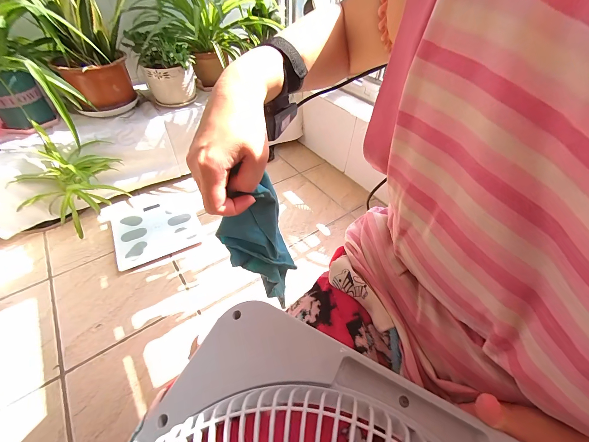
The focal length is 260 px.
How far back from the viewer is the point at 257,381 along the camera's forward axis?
0.768ft

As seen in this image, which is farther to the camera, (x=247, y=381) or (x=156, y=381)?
(x=156, y=381)

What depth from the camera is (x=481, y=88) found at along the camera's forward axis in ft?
0.57

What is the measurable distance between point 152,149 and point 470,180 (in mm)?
989

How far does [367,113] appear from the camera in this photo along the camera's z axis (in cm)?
92.4

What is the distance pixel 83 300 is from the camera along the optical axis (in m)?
0.70

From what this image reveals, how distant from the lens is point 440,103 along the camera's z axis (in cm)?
20.0

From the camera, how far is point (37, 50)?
30.70 inches

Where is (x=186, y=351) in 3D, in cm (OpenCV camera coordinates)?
(-26.2, 31.6, 62.5)

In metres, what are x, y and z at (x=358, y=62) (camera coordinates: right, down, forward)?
(0.083, -0.204, 0.333)

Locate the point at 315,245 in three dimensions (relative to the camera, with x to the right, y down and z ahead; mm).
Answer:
(69, 83, 865)

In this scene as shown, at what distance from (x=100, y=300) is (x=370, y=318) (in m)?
0.74

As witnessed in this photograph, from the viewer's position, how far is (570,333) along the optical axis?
0.549 feet

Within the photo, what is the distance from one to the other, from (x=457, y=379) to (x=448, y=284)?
118mm

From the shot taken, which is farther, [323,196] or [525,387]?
[323,196]

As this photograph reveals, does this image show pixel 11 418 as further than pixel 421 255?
Yes

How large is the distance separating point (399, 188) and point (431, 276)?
0.292 feet

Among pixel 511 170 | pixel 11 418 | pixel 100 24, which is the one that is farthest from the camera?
pixel 100 24

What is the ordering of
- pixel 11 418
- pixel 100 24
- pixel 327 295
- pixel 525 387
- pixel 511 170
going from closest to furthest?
pixel 511 170 < pixel 525 387 < pixel 327 295 < pixel 11 418 < pixel 100 24

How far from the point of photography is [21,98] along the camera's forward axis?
75.0cm

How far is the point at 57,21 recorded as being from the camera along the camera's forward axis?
66.6 centimetres

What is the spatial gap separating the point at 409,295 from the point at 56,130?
107.6cm

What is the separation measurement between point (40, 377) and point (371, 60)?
0.90m
